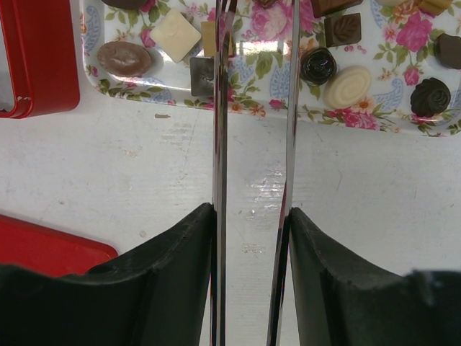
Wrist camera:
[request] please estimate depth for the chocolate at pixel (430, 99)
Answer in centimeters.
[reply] 23.0 centimeters
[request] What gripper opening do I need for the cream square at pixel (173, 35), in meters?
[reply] 0.026 meters
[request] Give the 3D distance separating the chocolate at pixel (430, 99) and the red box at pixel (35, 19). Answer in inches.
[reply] 10.8 inches
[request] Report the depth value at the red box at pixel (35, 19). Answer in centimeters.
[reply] 19.5 centimeters
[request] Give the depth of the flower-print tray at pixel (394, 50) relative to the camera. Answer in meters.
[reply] 0.234 meters
